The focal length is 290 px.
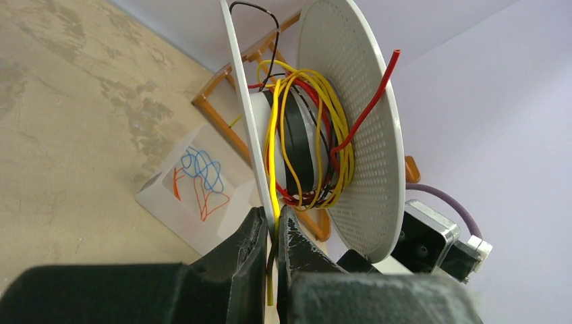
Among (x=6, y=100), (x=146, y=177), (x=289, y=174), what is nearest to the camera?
(x=289, y=174)

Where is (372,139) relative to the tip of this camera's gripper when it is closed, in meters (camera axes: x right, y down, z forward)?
(0.053, -0.039, 0.011)

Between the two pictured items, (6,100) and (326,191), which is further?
(6,100)

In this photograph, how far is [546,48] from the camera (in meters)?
0.707

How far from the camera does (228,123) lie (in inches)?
26.08

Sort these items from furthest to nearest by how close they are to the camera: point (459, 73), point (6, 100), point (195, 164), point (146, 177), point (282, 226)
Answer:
1. point (459, 73)
2. point (195, 164)
3. point (146, 177)
4. point (6, 100)
5. point (282, 226)

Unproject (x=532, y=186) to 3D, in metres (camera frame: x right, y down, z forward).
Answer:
(0.551, 0.050, 0.652)

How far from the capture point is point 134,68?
490 mm

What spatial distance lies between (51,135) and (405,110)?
32.22 inches

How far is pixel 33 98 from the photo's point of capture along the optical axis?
336 mm

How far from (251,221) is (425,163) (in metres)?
0.773

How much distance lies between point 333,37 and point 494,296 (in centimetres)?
72.9

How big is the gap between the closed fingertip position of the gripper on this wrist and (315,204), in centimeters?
5.3

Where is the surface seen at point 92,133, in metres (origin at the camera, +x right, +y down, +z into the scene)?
(-0.261, -0.041, 0.378)

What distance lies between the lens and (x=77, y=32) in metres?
0.425

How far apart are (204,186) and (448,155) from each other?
62.7 centimetres

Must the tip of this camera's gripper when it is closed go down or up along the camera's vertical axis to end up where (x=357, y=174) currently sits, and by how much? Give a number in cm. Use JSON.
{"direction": "up", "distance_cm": 1.9}

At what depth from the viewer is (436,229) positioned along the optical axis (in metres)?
0.194

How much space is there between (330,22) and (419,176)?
0.681m

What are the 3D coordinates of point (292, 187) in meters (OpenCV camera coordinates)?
(0.001, 0.015, 0.183)

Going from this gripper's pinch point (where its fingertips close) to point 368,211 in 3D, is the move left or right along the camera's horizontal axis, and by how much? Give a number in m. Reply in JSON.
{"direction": "right", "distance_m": 0.056}

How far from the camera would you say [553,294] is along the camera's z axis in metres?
0.587

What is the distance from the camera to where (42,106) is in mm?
340

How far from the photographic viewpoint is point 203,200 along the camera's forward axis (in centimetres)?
49.1

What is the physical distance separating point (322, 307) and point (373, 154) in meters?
0.139

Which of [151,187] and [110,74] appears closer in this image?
[151,187]

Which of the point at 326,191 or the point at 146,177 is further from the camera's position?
the point at 146,177
